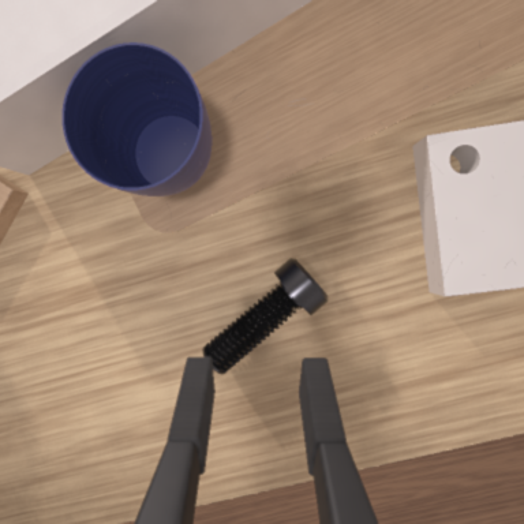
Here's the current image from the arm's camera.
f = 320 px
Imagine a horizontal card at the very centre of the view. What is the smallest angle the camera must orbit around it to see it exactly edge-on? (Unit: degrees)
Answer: Approximately 86°
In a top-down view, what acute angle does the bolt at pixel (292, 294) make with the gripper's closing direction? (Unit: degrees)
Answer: Approximately 41°
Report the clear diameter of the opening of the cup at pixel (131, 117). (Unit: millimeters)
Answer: Approximately 59 mm
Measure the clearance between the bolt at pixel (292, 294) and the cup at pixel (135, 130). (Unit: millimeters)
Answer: Approximately 63 mm
